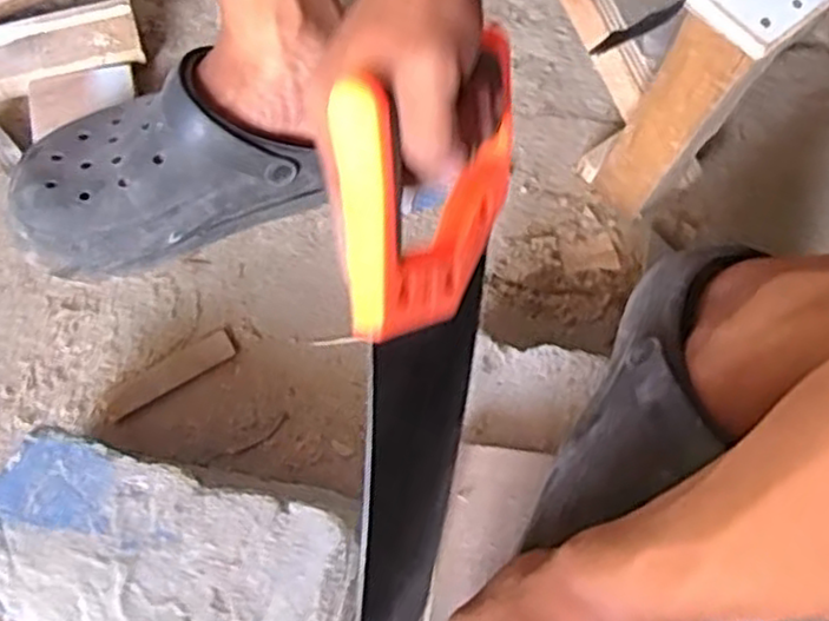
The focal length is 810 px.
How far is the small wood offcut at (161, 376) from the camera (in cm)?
53.8
